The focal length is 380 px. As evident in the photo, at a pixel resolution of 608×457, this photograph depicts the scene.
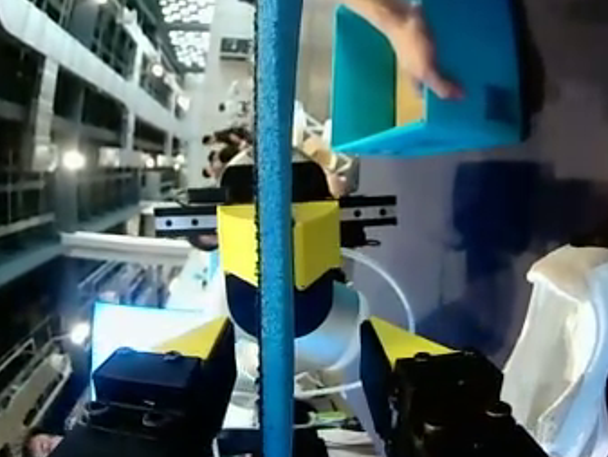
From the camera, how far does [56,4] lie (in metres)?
4.341

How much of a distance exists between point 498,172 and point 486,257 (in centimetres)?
11.3

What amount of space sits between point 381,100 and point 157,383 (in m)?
0.730

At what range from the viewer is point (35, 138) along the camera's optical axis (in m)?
4.774

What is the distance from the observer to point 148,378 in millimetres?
76

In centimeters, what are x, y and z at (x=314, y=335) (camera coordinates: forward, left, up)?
(24.8, -0.7, -7.2)

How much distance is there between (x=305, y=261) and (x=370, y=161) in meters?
0.797

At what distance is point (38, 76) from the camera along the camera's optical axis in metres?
4.470

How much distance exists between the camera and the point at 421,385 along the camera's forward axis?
8.2 centimetres

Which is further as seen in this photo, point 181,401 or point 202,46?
point 202,46

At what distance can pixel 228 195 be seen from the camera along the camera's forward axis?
234mm

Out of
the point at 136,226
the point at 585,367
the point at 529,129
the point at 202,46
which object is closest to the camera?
the point at 585,367

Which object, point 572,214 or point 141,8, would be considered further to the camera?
point 141,8

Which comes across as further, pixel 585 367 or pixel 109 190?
pixel 109 190

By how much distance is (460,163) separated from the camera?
0.521 metres

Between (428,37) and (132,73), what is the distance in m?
7.920

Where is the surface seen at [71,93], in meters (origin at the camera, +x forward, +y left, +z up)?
(5.574, 4.199, 2.303)

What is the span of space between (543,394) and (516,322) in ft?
0.453

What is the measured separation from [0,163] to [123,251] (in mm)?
2666

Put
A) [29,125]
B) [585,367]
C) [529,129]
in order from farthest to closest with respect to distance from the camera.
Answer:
[29,125], [529,129], [585,367]

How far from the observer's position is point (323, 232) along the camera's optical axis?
0.136 meters

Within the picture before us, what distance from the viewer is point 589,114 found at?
283mm

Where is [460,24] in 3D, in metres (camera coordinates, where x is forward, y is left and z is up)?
(0.353, -0.177, 0.222)
